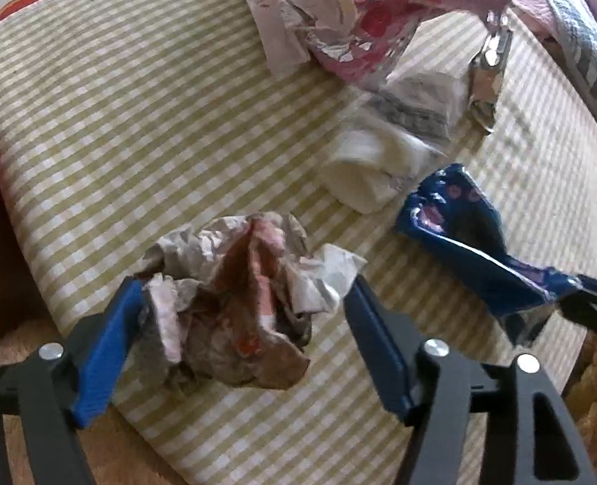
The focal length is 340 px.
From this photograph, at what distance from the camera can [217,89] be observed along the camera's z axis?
169 mm

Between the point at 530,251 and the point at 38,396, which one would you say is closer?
the point at 38,396

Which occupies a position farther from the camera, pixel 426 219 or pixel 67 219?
pixel 426 219

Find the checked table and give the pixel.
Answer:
(137, 94)

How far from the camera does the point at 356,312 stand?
0.347 feet

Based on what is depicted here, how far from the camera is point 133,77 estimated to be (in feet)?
0.517

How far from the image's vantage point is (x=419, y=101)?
16.7cm

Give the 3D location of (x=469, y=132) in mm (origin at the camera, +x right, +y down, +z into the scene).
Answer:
(127, -74, 218)

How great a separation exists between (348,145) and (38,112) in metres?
0.166

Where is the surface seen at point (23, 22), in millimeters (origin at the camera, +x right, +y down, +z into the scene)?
(-186, -146, 140)

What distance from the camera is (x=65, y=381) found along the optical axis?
6.2 centimetres

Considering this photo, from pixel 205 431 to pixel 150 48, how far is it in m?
0.207

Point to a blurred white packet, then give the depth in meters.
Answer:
[382,161], 0.153 meters

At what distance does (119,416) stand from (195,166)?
0.407 ft

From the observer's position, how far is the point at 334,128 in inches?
7.27

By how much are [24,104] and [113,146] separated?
67mm

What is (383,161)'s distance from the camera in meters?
0.153

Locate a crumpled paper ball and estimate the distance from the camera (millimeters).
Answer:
(231,305), 107 millimeters

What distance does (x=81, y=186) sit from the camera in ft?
0.452

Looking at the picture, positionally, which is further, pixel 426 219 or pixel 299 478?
pixel 426 219
